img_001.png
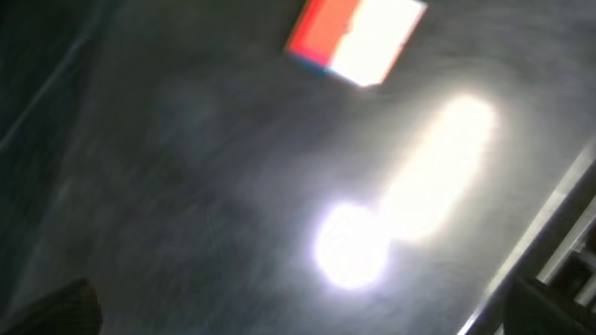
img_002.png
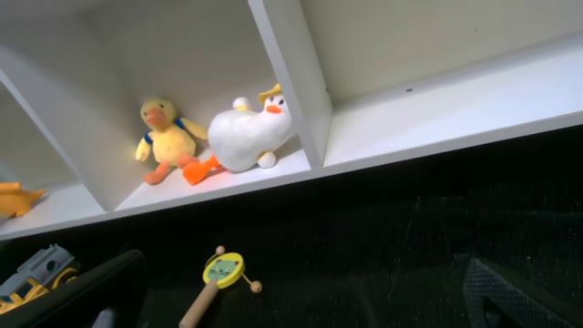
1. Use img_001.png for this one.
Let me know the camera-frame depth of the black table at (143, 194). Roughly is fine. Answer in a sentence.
The camera sees the black table at (143, 194) at a depth of 0.29 m.
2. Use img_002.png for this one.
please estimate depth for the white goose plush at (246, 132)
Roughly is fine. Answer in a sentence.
The distance between the lens and the white goose plush at (246, 132) is 0.34 m.
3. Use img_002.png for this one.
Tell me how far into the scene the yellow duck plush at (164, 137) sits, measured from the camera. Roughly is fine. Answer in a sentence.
The yellow duck plush at (164, 137) has a depth from the camera of 0.46 m.
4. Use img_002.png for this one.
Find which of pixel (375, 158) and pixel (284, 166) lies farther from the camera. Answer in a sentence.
Comparing pixel (284, 166) and pixel (375, 158), the more distant object is pixel (284, 166).
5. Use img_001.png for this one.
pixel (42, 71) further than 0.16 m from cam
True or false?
true
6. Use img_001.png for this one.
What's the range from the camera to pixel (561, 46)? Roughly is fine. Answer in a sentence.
The distance from the camera to pixel (561, 46) is 0.25 m.
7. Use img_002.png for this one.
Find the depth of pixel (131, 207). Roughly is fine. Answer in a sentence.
The z-distance from the camera to pixel (131, 207) is 0.41 m.
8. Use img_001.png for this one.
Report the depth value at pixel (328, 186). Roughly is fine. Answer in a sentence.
Pixel (328, 186) is at a depth of 0.27 m.
